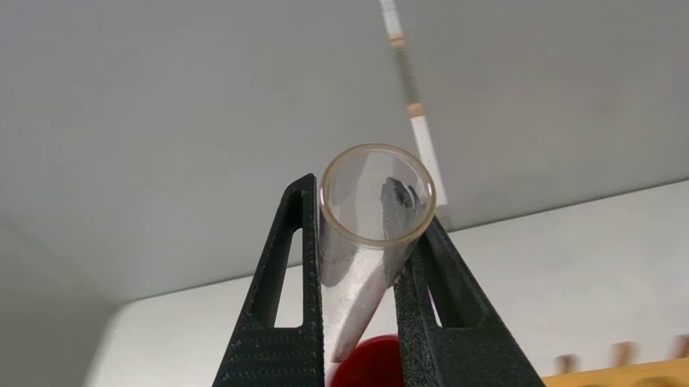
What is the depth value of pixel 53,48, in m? 0.306
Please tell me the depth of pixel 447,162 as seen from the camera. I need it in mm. 383
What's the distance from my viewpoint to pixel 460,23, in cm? 30.2
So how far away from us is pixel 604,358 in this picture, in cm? 32.1
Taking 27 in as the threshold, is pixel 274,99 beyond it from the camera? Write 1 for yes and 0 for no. 0
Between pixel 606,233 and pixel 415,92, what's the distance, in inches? 8.2
